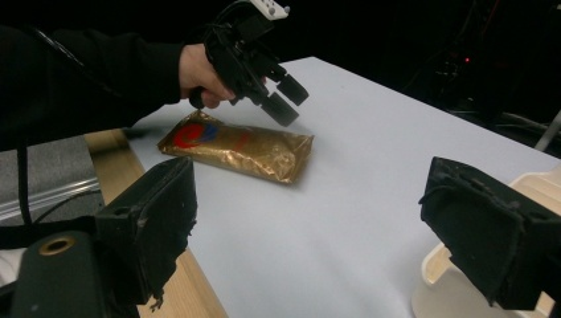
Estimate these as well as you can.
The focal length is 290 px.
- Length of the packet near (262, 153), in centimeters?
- approx. 19.4 cm
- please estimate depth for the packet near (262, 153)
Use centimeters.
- approx. 36.1 cm
